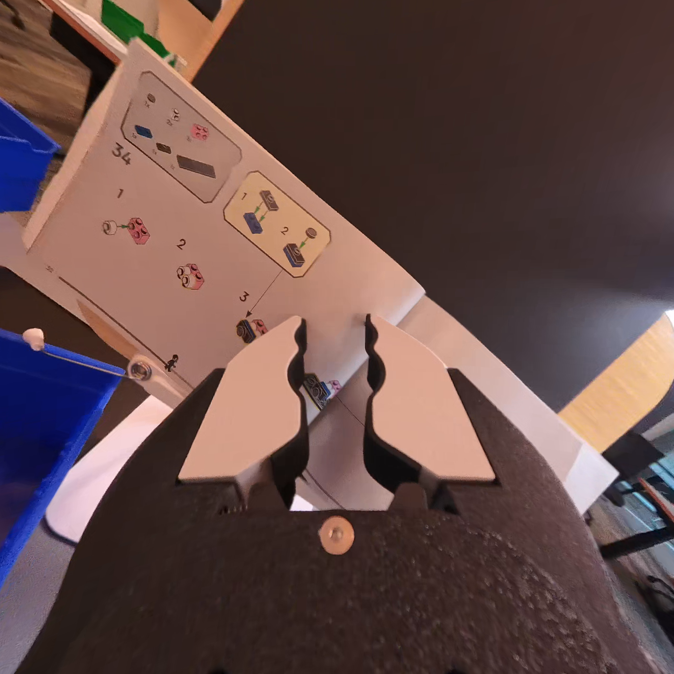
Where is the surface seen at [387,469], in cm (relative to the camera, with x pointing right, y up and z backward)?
(1.3, -3.4, -7.2)

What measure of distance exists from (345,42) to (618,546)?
140.20 inches

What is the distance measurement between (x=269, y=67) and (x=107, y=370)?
0.21 m

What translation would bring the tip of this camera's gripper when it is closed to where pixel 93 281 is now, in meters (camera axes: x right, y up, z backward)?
(-0.133, 0.022, -0.010)

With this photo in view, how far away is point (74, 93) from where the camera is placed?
2.28 meters

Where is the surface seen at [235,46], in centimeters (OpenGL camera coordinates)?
(-4.9, 14.1, -13.8)

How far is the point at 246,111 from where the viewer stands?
14.2cm

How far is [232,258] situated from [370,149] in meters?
0.09

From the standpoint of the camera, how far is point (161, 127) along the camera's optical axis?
0.14 m

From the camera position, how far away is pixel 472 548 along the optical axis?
48 millimetres

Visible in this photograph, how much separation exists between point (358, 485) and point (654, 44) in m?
0.28

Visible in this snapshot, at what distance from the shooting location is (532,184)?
0.15m

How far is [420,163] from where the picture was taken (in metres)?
0.15

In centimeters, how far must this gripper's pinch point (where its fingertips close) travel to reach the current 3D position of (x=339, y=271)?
2.5

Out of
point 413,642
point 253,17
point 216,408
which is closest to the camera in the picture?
point 413,642

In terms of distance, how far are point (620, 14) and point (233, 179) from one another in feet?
0.69

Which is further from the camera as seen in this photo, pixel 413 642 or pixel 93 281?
pixel 93 281

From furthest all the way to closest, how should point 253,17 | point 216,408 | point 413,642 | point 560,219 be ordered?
point 560,219, point 253,17, point 216,408, point 413,642

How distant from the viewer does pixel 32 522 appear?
134 mm

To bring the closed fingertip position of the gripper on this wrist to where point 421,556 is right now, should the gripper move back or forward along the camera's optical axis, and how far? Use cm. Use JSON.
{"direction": "back", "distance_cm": 9.7}

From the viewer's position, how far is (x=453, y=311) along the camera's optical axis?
0.16m

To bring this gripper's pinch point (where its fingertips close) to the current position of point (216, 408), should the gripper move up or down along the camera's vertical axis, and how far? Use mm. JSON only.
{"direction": "down", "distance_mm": 28}

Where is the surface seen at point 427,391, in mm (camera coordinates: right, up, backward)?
(27, -16, -85)

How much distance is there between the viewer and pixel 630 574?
2.65m

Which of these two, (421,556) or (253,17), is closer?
(421,556)

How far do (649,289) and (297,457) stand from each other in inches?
8.99

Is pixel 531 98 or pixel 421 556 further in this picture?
pixel 531 98
